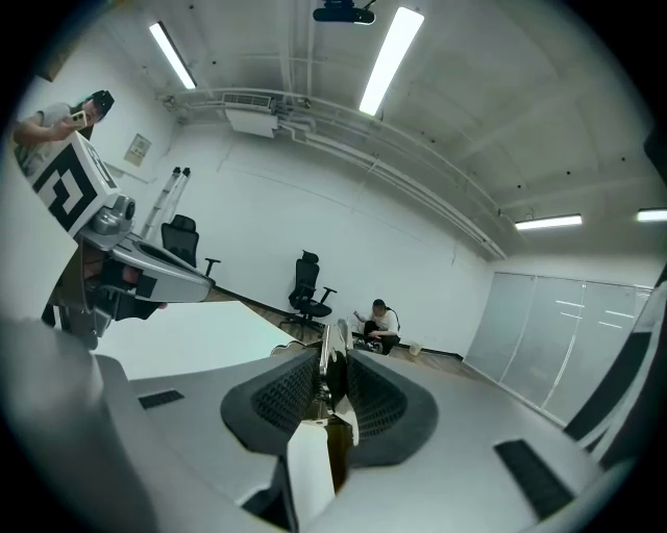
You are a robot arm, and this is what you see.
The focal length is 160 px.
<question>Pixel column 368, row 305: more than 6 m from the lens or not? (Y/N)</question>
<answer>N.</answer>
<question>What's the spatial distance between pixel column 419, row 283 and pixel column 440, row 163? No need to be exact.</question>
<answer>2.3 m.</answer>
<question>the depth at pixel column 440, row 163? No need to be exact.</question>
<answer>2.2 m.</answer>
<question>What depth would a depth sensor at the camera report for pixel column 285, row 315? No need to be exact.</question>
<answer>2.5 m.</answer>
